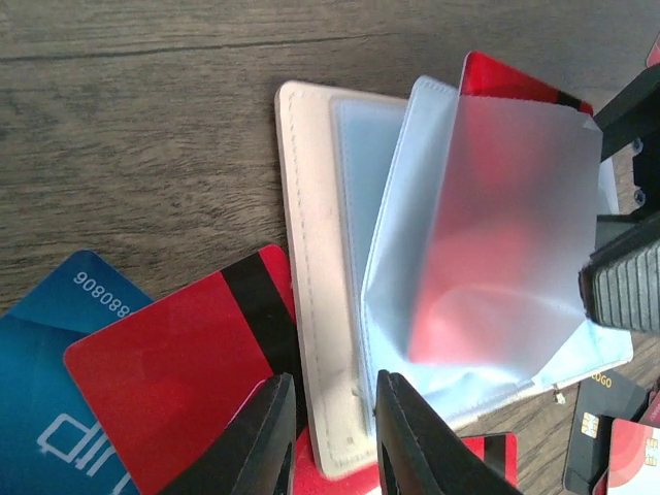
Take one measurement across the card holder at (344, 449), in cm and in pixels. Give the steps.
True size: about 9.8 cm
Edges: (312, 442), (341, 89)
Apparent size = sqrt((341 - 312)^2 + (442 - 89)^2) = 354 px
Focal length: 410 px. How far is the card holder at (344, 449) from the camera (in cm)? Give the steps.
Distance = focal length * true size / apparent size = 410 * 9.8 / 354 = 11.4 cm
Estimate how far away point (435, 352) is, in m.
0.110
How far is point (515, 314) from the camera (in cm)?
11.2
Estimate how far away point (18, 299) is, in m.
0.081
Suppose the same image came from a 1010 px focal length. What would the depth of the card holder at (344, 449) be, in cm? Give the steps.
Distance = focal length * true size / apparent size = 1010 * 9.8 / 354 = 28.0 cm
